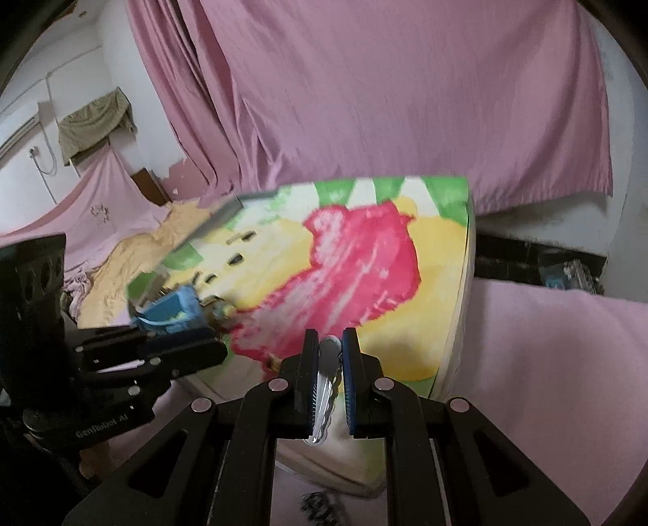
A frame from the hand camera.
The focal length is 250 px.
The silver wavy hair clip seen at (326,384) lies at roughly 11.3cm from the camera.
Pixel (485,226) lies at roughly 88.3cm from the camera.
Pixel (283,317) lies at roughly 19.7cm from the camera.
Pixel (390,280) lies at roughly 19.2cm from the camera.
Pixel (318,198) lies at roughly 29.0cm from the camera.
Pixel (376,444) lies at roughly 10.6cm from the camera.
